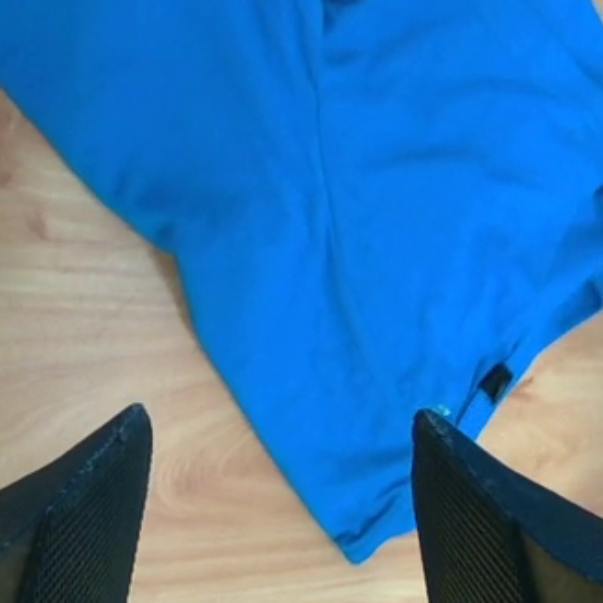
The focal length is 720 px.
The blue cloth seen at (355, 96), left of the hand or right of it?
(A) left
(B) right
(B)
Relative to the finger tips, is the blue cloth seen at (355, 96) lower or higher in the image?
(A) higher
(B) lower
(A)
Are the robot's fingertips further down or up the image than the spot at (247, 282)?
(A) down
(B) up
(A)
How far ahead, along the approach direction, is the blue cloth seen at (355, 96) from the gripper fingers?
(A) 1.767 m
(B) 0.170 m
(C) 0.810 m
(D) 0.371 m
(B)
